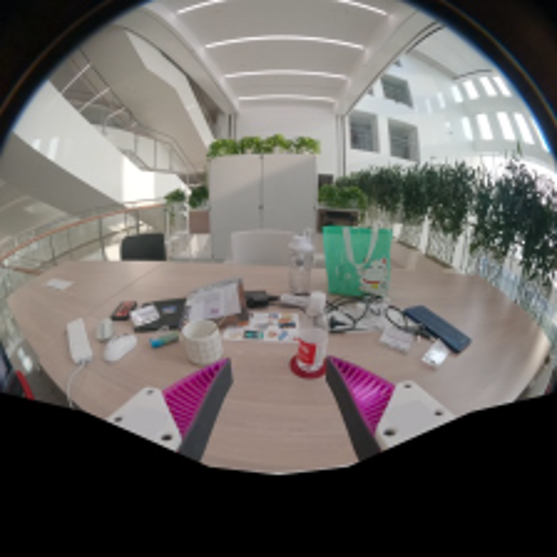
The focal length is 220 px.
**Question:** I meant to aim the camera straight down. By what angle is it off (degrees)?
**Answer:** 68

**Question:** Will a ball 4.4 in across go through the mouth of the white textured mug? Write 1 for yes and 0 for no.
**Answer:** 0

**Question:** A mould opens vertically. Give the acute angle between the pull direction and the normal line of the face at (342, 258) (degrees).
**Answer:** 88

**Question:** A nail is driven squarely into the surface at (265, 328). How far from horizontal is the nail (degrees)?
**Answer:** 86

